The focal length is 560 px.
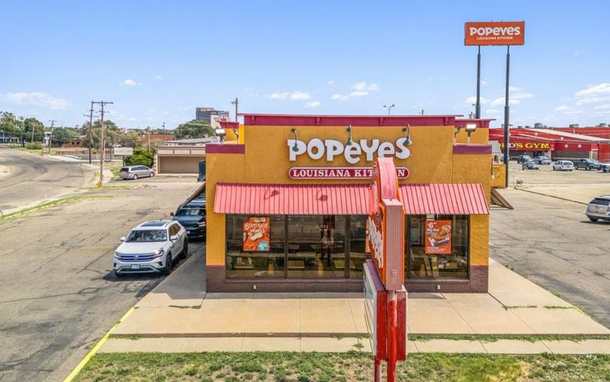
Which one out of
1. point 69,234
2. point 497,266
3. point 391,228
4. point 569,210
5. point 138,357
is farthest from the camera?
point 569,210

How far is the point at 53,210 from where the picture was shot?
1582 inches

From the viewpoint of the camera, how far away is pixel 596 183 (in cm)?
6318

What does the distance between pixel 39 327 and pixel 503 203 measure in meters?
14.8

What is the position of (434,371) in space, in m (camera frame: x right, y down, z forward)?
(2.68, 3.72, 11.43)

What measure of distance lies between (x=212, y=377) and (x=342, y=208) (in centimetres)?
727

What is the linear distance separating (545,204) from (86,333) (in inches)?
1540

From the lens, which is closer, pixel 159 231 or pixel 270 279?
pixel 270 279

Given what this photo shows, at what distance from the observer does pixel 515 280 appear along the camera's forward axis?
19182mm

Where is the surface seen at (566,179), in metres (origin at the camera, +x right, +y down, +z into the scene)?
(32.30, -1.43, 68.48)

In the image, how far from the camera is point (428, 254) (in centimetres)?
1765

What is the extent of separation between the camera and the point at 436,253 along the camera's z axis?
694 inches

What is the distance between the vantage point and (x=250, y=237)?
17.6 meters

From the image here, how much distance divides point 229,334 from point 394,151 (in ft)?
25.1

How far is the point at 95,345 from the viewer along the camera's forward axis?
13237mm

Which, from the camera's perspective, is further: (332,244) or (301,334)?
(332,244)

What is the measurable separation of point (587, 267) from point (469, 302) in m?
8.08

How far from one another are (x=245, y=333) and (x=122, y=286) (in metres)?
6.91

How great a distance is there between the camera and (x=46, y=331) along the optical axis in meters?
14.2

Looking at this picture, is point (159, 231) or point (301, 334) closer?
point (301, 334)

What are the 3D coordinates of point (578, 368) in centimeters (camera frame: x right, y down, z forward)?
(574, 374, 1153)

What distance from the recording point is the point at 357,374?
11.4m

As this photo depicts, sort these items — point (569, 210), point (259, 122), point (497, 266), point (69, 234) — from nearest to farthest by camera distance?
point (259, 122) < point (497, 266) < point (69, 234) < point (569, 210)
